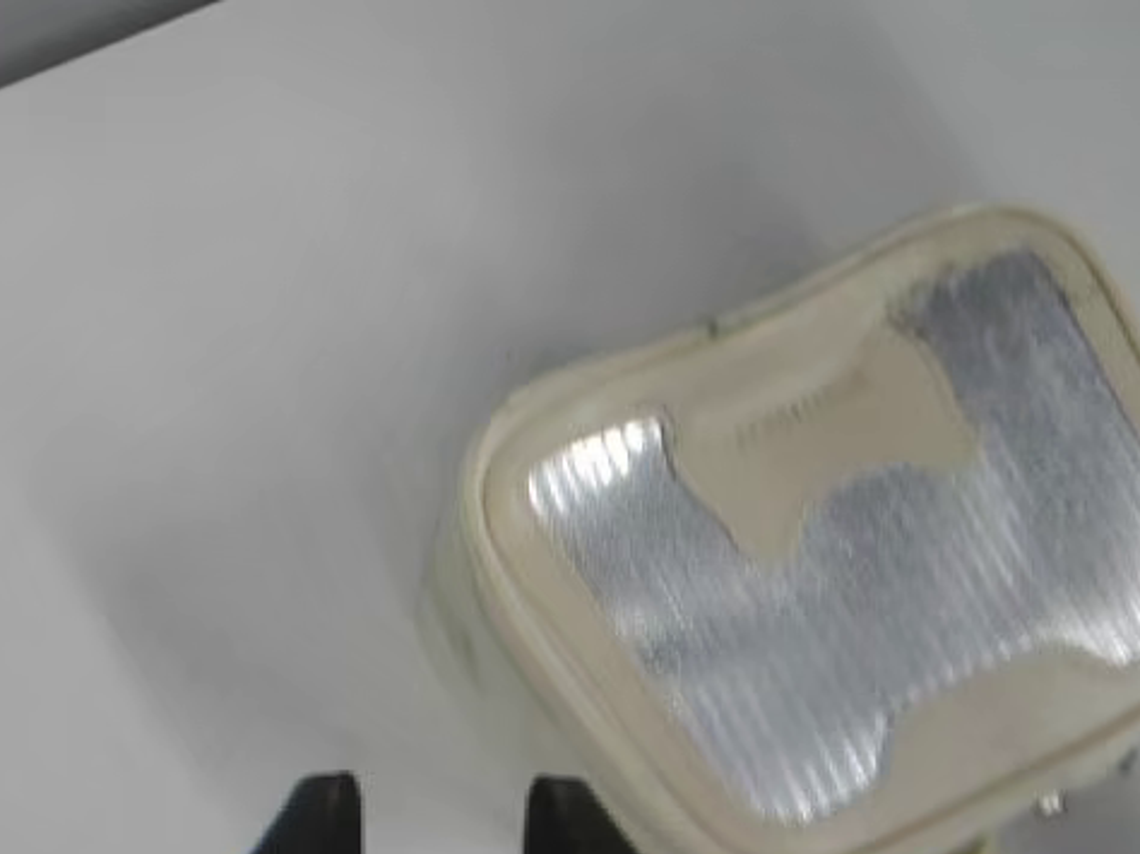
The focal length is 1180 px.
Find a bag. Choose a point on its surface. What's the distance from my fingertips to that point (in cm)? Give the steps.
Where the fingertips would meet: pixel (436, 850), depth ~ 12.0 cm
Bag: pixel (823, 528), depth ~ 28.6 cm
Forward = object depth - fingertip depth = 28.6 - 12.0 = 16.6 cm
Right of the fingertips ~ 9.6 cm
Down from the fingertips ~ -3.4 cm
Distance = sqrt(forward**2 + right**2 + down**2) = sqrt(16.6**2 + 9.6**2 + (-3.4)**2) = 19.5 cm
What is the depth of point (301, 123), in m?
0.470
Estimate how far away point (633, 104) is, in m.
0.483
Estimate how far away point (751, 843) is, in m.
0.263
